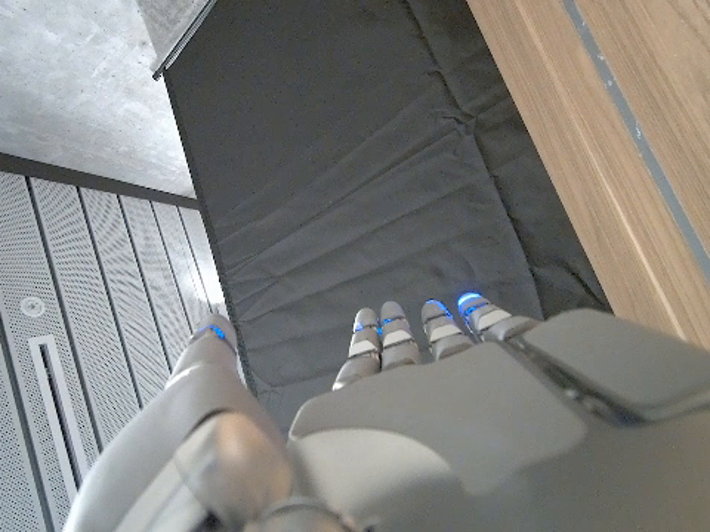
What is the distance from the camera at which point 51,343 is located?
1.049 m

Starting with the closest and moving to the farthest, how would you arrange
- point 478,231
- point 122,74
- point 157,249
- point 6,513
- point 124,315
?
point 478,231, point 6,513, point 122,74, point 124,315, point 157,249

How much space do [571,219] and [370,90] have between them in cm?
49.5

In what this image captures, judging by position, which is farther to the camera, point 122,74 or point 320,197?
point 122,74

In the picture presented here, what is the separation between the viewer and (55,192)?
1.278 metres

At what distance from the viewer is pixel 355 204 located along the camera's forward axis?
82.6 centimetres

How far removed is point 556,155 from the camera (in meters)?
0.539

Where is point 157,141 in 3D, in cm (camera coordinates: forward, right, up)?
(149.1, -95.7, 55.3)

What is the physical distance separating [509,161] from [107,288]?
5.122 feet

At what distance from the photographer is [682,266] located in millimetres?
362

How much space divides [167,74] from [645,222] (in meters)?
1.371

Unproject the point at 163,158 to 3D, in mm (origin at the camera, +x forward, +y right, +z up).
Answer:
(1622, -1009, 515)

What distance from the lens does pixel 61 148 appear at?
1253 millimetres

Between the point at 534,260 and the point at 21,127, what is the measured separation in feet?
5.572

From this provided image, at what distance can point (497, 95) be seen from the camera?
692 mm

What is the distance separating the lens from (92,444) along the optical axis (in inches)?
41.29

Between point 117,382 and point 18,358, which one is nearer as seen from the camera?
point 18,358

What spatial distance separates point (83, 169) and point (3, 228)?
1.527 ft

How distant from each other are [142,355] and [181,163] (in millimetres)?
970

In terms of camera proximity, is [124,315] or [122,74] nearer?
[122,74]

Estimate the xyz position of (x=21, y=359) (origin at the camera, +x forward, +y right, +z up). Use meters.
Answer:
(0.955, -1.130, -0.292)

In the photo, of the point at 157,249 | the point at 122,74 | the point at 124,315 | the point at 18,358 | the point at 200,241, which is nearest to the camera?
the point at 18,358

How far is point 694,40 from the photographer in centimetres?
25.4
